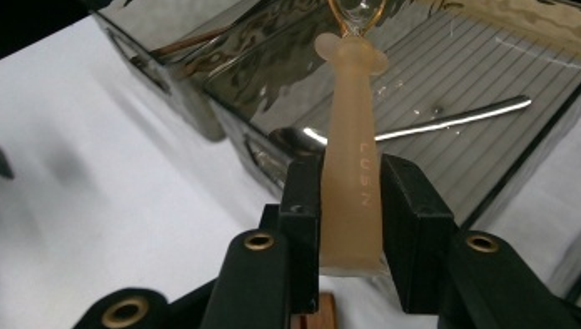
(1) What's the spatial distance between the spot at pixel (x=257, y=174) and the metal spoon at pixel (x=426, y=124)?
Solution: 12.4 cm
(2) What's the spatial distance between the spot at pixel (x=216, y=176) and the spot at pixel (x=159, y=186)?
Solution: 4.2 cm
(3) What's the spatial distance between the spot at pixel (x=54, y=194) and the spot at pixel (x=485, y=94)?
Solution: 33.1 cm
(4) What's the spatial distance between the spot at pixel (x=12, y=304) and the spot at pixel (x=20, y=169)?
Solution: 12.0 cm
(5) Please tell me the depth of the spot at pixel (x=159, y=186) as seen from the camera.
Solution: 26.8 cm
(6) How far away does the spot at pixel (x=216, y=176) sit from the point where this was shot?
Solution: 26.2 cm
